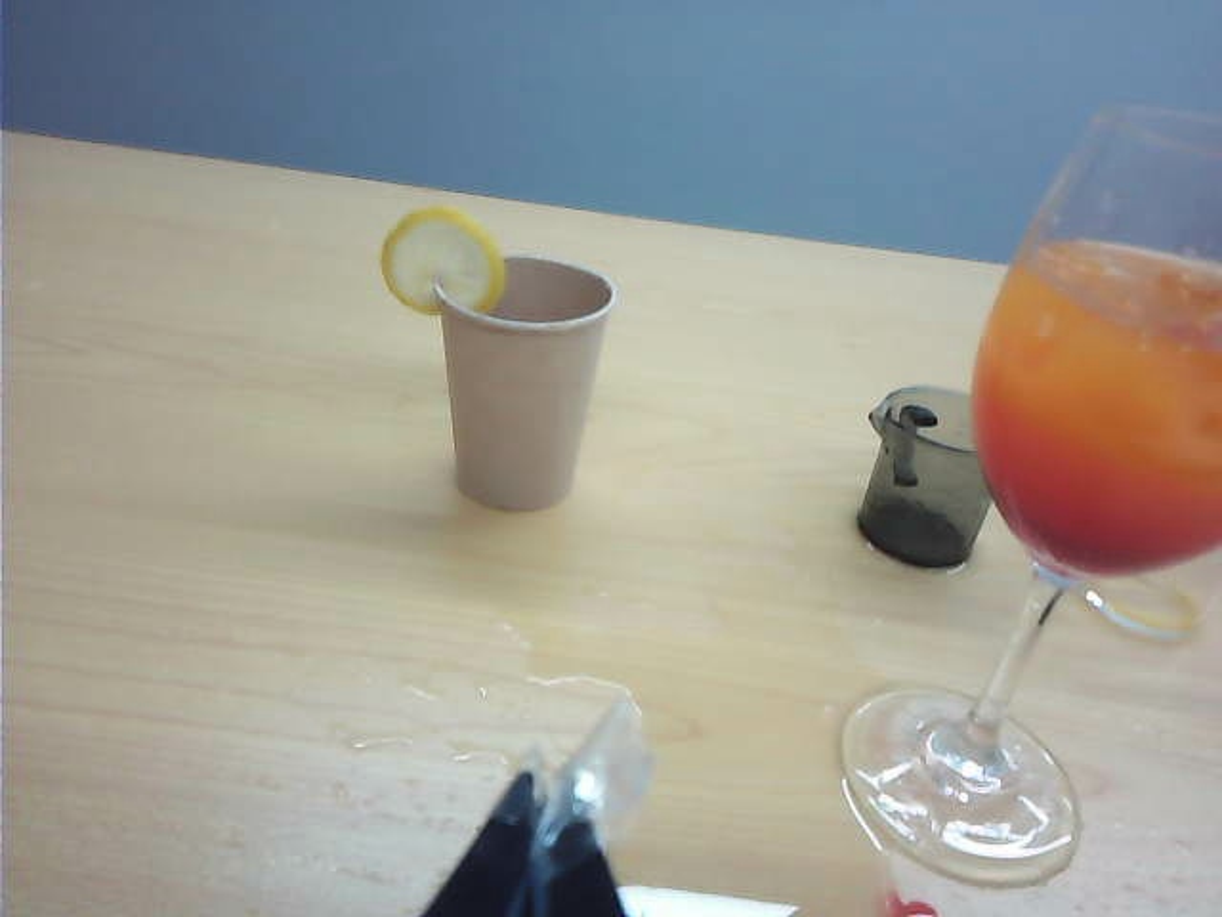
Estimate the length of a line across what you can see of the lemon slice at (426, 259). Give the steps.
Actual size ≈ 4.9 cm
Opposite edges: (380, 259), (503, 259)
Size in the image = 503 − 380 = 123 px
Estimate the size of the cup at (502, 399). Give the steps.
Actual size ≈ 10.8 cm
Opposite edges: (478, 501), (537, 258)
Size in the image = √((537 − 478)² + (501 − 258)²) = 250 px
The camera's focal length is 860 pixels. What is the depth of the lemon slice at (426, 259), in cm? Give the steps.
Distance = focal length × actual size ÷ size in the image = 860 × 4.9 ÷ 123 = 34.3 cm
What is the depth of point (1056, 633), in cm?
34.8
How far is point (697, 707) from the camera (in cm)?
29.3
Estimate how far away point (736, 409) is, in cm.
48.2
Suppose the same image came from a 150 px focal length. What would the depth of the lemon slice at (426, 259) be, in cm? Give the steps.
Distance = focal length × actual size ÷ size in the image = 150 × 4.9 ÷ 123 = 6.0 cm
